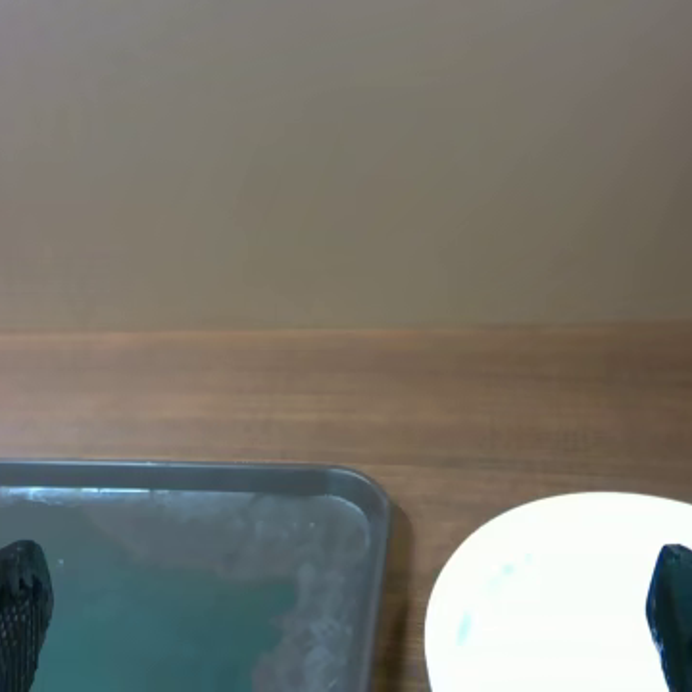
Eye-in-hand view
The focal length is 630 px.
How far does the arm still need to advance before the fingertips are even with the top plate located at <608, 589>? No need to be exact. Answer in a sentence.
In the gripper's forward direction, the gap from the tips to the top plate located at <608, 589> measures 16 centimetres.
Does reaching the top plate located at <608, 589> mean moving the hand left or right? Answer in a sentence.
In this image, the top plate located at <608, 589> sits on the gripper's right.
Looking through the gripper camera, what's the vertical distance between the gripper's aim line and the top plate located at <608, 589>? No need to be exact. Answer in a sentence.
In the wrist camera image, the vertical offset of the top plate located at <608, 589> from the gripper's pointing line is 17 centimetres down.
